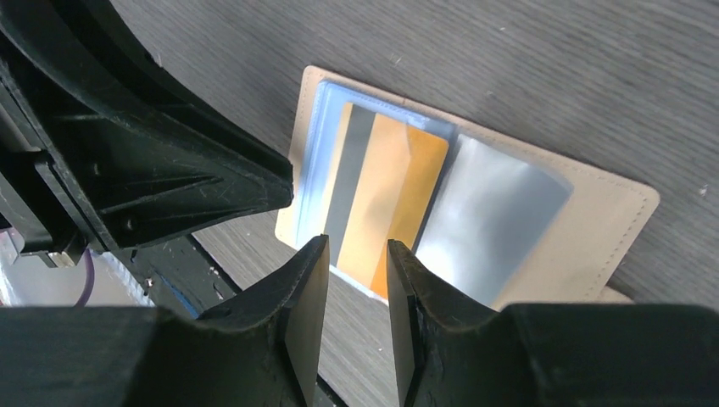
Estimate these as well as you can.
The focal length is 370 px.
How far does the holder at <593, 220> sit to either side of the jaws in inches? A rough figure will do.
=> 3 inches to the right.
